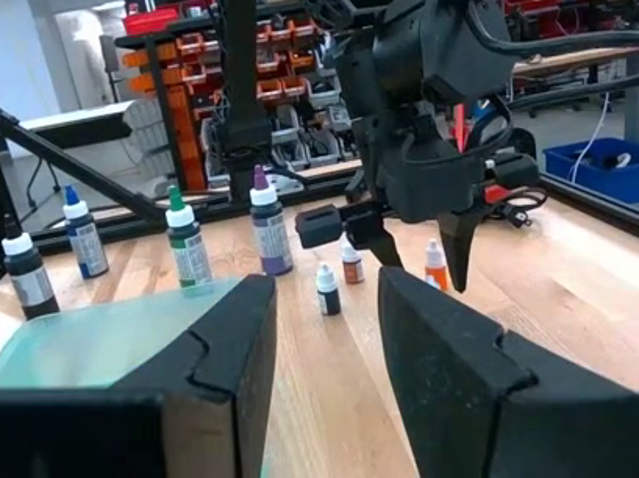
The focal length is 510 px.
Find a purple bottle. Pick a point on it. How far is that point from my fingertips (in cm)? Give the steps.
Where the fingertips would meet: pixel (328, 285), depth ≈ 10.9 cm
Purple bottle: pixel (267, 210), depth ≈ 53.5 cm
Forward = object depth − fingertip depth = 53.5 − 10.9 = 42.6 cm
Right of the fingertips ≈ -2.3 cm
Down from the fingertips ≈ -0.7 cm
Distance = √(forward² + right² + down²) = √(42.6² + (-2.3)² + (-0.7)²) = 42.7 cm
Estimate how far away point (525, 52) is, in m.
0.28
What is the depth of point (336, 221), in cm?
36.9
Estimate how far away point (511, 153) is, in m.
0.36
